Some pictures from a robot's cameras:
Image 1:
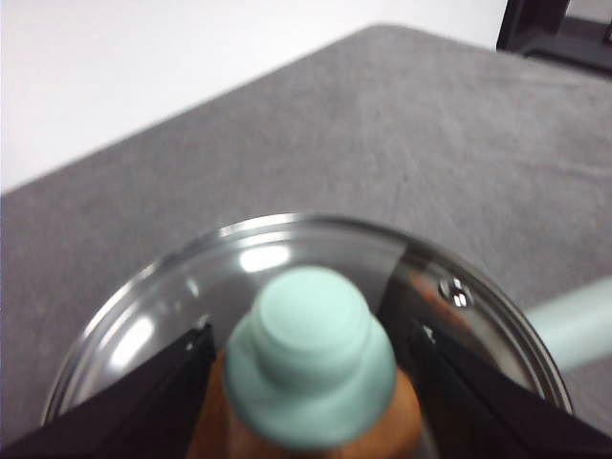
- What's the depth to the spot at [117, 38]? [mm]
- 453 mm
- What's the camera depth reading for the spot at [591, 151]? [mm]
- 486 mm
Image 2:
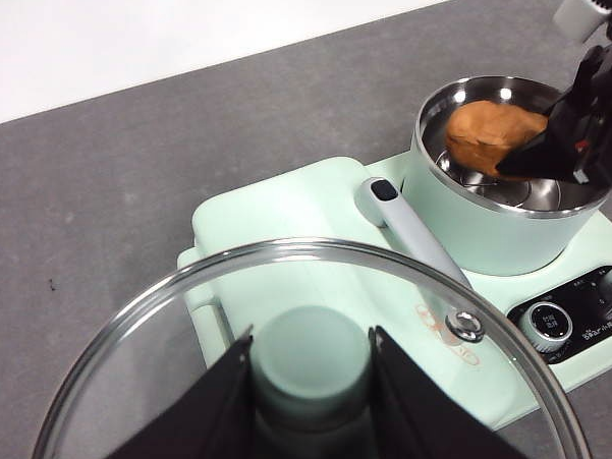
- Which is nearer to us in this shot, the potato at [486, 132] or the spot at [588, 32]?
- the spot at [588, 32]
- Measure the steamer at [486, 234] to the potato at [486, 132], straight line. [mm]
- 91 mm
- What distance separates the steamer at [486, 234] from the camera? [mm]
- 350 mm
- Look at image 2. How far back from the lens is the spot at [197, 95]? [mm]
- 633 mm
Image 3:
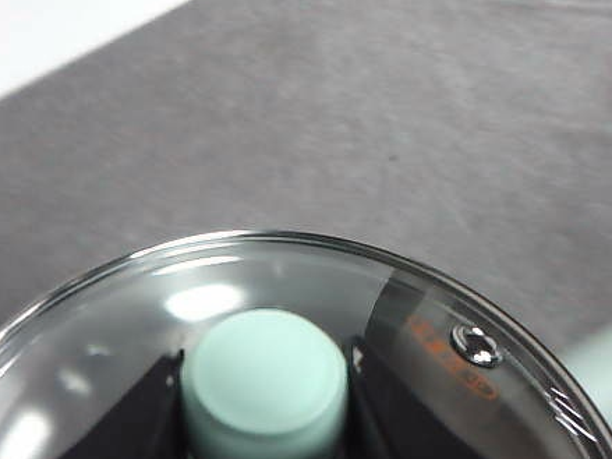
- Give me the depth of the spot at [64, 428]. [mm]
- 161 mm
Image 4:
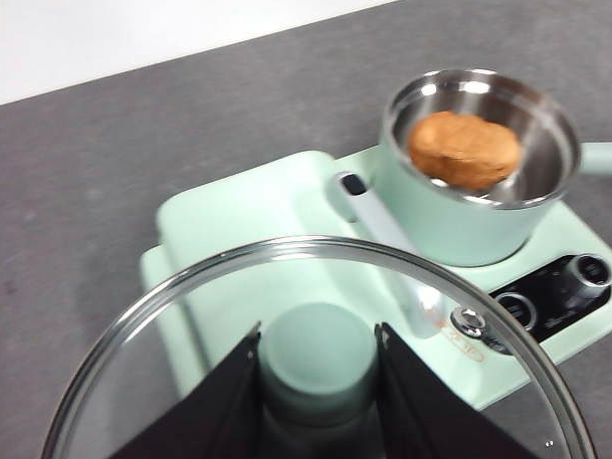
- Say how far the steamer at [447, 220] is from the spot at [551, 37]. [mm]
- 537 mm
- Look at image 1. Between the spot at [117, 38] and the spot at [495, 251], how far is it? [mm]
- 429 mm
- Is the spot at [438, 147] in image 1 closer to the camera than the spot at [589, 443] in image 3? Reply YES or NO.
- NO
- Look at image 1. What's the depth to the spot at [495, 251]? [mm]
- 377 mm
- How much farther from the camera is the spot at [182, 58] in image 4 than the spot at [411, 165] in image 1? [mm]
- 185 mm
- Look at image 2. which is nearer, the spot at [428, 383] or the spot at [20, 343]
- the spot at [428, 383]
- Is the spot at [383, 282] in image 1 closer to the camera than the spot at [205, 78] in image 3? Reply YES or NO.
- YES
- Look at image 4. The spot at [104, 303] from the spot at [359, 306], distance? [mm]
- 303 mm
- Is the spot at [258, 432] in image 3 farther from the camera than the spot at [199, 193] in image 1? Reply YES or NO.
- NO
